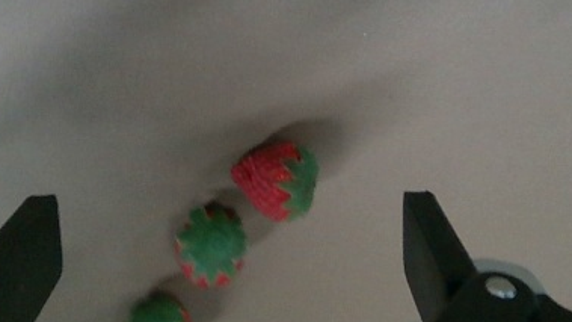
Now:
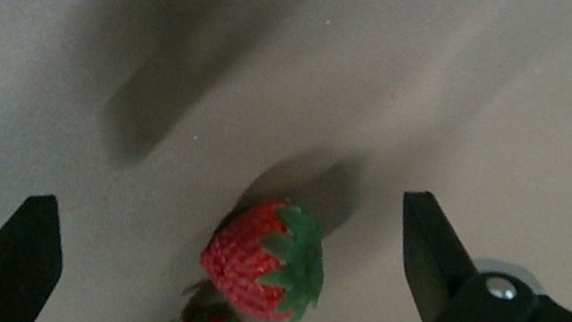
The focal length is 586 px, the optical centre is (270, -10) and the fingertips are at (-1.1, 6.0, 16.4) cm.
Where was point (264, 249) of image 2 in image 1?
[284, 166]
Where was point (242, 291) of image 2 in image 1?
[262, 190]
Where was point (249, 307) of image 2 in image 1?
[264, 202]
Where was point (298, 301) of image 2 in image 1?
[296, 207]
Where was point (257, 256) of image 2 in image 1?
[278, 169]
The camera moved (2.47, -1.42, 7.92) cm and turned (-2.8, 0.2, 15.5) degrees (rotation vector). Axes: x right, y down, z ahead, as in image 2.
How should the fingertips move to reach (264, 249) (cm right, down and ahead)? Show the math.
In image 1: (284, 166)
Lens distortion: small
Without the rotation = (284, 166) rotated by (2.8, -0.2, -15.5) degrees = (324, 126)
Disparity in y = 126 - 249 = -123 px
Pixels from centre = 126 - (-10) = 136 px
Depth = (focal length * move down - pixels from centre * move ahead) / disparity = (586 * (-1.42) - 136 * 7.92) / (-123) = (-832.12 - 1077.12) / (-123) = -1909.24 / (-123) = 15.5 cm
Right of the camera = (x - centre x) * depth / focal length = (264 - 270) * 15.5 / 586 = -0.2 cm
Down from the camera = (y - centre y) * depth / focal length = (249 - (-10)) * 15.5 / 586 = 6.9 cm
From the fingertips = (right, down, depth) - fingertips = (-0.2, 6.9, 15.5) - (-1.1, 6.0, 16.4) = (0.9, 0.9, -0.9) cm
Between the fingers? yes
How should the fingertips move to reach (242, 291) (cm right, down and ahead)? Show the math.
In image 1: (262, 190)
Lens distortion: small
Without the rotation = (262, 190) rotated by (2.8, -0.2, -15.5) degrees = (309, 154)
Disparity in y = 154 - 291 = -137 px
Pixels from centre = 154 - (-10) = 164 px
Depth = (focal length * move down - pixels from centre * move ahead) / disparity = (586 * (-1.42) - 164 * 7.92) / (-137) = (-832.12 - 1298.88) / (-137) = -2131 / (-137) = 15.6 cm
Right of the camera = (x - centre x) * depth / focal length = (242 - 270) * 15.6 / 586 = -0.7 cm
Down from the camera = (y - centre y) * depth / focal length = (291 - (-10)) * 15.6 / 586 = 8.0 cm
From the fingertips = (right, down, depth) - fingertips = (-0.7, 8.0, 15.6) - (-1.1, 6.0, 16.4) = (0.4, 2.0, -0.8) cm
Between the fingers? no
